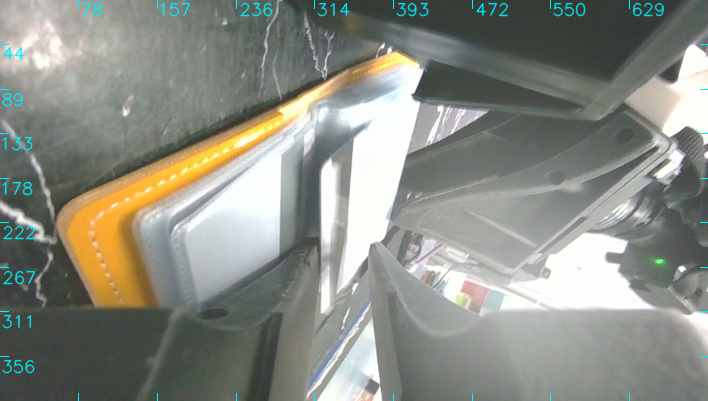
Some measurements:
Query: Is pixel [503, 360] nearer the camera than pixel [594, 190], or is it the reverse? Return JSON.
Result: {"estimate": "pixel [503, 360]"}
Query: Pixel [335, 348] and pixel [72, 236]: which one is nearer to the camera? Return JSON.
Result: {"estimate": "pixel [72, 236]"}
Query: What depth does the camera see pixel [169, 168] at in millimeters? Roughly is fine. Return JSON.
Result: {"estimate_mm": 75}
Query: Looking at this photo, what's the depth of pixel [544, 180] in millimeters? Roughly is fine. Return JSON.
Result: {"estimate_mm": 178}
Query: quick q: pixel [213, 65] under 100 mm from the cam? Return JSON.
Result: {"estimate": true}
